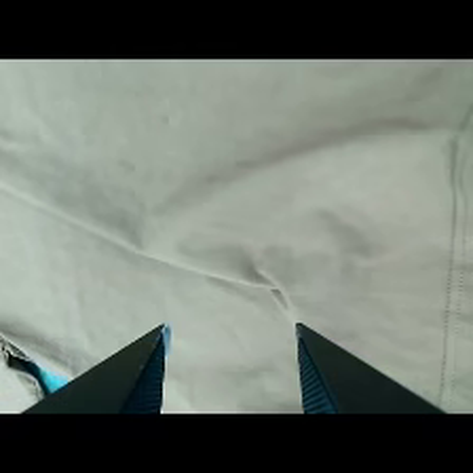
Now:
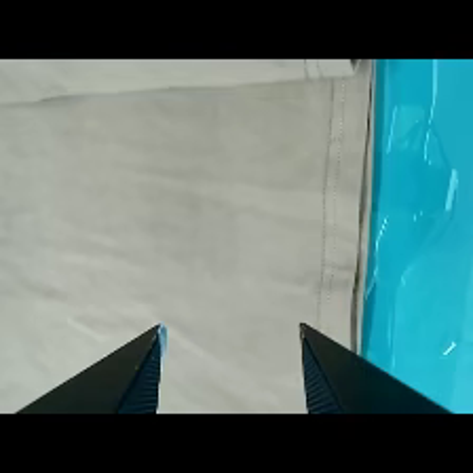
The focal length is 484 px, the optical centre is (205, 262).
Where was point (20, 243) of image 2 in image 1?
[153, 260]
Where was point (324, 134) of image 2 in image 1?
out of view
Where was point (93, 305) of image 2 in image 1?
[216, 328]
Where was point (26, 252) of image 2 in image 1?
[158, 268]
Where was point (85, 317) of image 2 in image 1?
[205, 338]
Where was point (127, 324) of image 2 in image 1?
[247, 352]
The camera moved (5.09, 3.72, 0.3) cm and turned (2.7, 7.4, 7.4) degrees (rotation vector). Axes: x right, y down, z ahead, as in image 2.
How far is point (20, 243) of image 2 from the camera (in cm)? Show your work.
Same point in image 1: (153, 260)
Lens distortion: small
With the camera's turn undone = (153, 260) rotated by (-2.7, -7.4, -7.4) degrees = (90, 294)
Shift in x = 90 - 20 = 70 px
Pixels from centre = 90 - 205 = -115 px
Depth = (focal length * move right - pixels from centre * move ahead) / shift = (484 * 5.09 - (-115) * 0.3) / 70 = (2463.56 - (-34.5)) / 70 = 2498.06 / 70 = 35.7 cm
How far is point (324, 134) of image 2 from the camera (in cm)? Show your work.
Same point in image 1: out of view, so can't triangulate
Depth ≈ 26.8 cm
